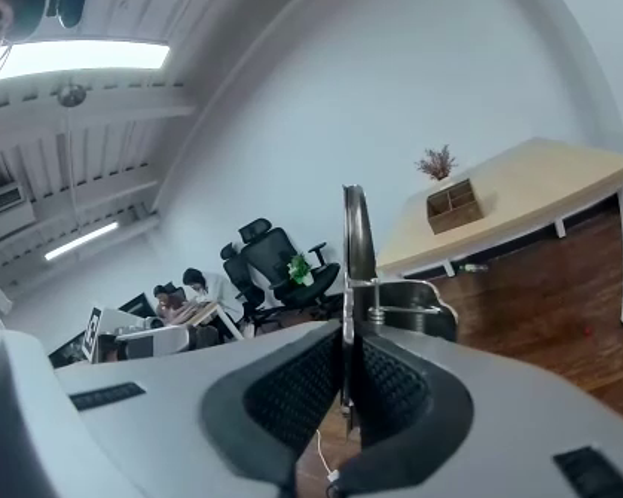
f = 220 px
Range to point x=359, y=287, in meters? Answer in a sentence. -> It's roughly 0.12 metres from the lens.
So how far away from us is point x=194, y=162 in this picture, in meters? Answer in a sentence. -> Its depth is about 2.62 metres.
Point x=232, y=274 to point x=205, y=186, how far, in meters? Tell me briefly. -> Just about 1.15 metres.
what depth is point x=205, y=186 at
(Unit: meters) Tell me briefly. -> 2.71 metres.
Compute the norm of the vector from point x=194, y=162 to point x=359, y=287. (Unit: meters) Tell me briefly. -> 3.12 metres or so.
